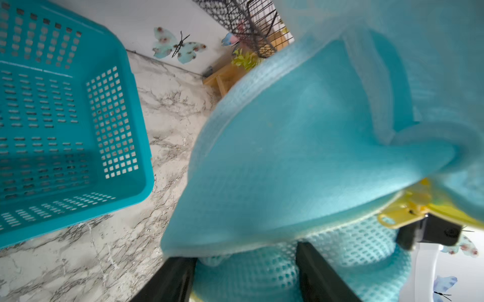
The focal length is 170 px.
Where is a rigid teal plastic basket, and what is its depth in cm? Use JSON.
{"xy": [65, 104], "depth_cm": 28.5}
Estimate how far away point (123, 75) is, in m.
0.278
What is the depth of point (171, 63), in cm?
49.7
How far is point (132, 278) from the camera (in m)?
0.314
